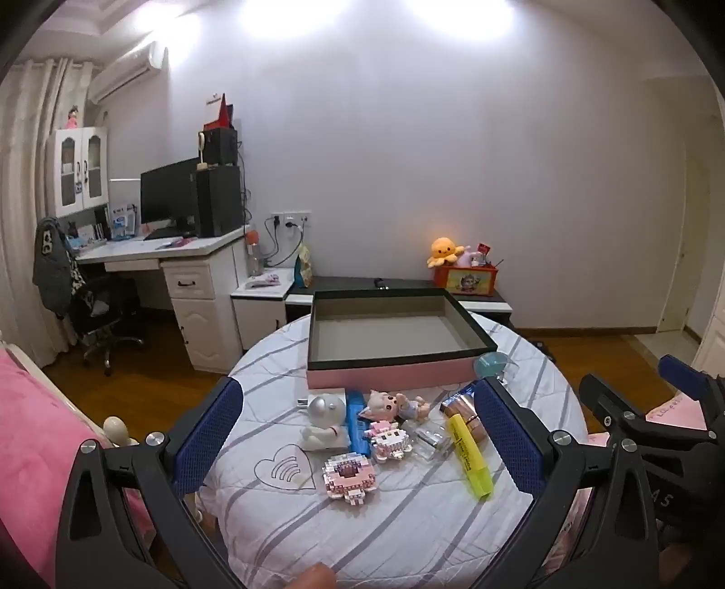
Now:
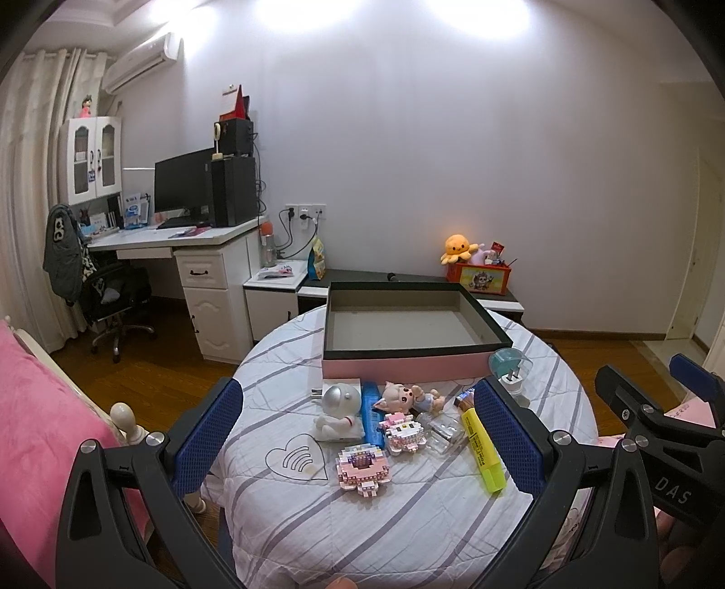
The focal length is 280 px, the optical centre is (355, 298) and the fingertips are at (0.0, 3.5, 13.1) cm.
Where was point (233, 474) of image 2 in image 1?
[224, 485]
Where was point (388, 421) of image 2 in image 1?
[373, 429]
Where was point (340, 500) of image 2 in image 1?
[328, 508]
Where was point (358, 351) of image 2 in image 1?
[342, 360]
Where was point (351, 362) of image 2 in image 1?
[336, 372]
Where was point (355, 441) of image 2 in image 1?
[342, 450]
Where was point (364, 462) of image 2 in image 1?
[350, 470]
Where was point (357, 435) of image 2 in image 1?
[343, 444]
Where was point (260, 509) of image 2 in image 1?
[251, 519]
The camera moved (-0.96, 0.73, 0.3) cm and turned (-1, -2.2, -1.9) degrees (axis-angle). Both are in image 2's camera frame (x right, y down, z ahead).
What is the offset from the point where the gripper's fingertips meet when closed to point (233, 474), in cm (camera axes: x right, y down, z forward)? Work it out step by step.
Match in image 1: (224, 485)
Lens distortion: too large to triangulate
Depth ~ 23.4 cm
Right of the camera ~ -13.1 cm
Down from the camera ~ 18.8 cm
From the fingertips = (right, down, depth) - fingertips = (-13.1, 18.8, 23.4) - (0.0, 3.5, 13.1) = (-13.1, 15.3, 10.3) cm
Between the fingers? no
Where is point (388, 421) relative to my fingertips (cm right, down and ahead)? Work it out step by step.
Match in image 1: (373, 429)
Lens distortion: small
Without the rotation = (373, 429) rotated by (1, 2.2, 1.9) degrees = (379, 424)
Parallax in x = 379 - 388 = -9 px, too small to triangulate
Depth ~ 29.8 cm
Right of the camera ~ 3.8 cm
Down from the camera ~ 14.1 cm
From the fingertips = (right, down, depth) - fingertips = (3.8, 14.1, 29.8) - (0.0, 3.5, 13.1) = (3.8, 10.6, 16.7) cm
Between the fingers? no
